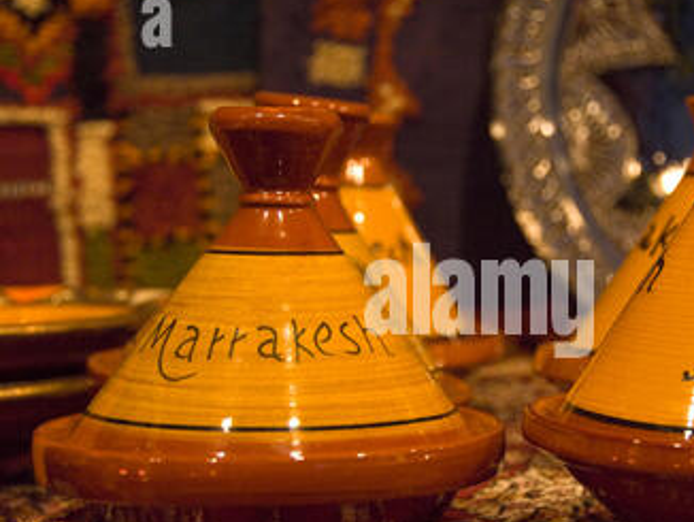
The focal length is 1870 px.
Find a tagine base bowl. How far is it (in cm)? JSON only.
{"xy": [265, 497], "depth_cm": 75.3}
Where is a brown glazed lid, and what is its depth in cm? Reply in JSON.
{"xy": [269, 367], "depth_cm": 78.3}
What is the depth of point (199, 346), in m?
0.793
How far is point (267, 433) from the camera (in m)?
0.766
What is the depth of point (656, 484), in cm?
77.6
